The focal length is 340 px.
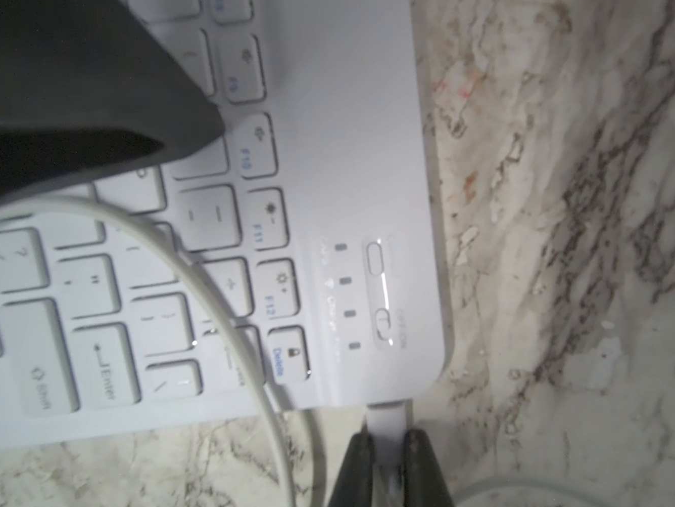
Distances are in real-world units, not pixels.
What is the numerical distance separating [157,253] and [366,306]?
2.00 inches

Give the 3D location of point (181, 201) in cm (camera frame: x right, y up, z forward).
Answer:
(-3.6, 1.1, 8.5)

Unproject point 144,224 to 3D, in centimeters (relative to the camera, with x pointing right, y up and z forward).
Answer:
(-4.5, 0.6, 8.7)

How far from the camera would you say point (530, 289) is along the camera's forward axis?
0.080m

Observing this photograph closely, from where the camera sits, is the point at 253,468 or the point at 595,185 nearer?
the point at 595,185

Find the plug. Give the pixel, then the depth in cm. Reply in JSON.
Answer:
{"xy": [385, 423], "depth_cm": 8.2}

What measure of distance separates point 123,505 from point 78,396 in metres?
0.033

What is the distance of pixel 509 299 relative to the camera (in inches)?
3.16

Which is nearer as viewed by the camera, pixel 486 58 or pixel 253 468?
pixel 486 58

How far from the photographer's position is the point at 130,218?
87mm

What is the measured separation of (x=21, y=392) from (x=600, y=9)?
0.547ft

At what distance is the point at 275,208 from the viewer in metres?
0.081

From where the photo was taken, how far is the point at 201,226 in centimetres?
8.5

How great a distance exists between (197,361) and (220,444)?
0.024m

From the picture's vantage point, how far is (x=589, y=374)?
0.079 meters

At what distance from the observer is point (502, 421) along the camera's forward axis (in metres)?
0.083

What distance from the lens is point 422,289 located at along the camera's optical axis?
0.079 meters
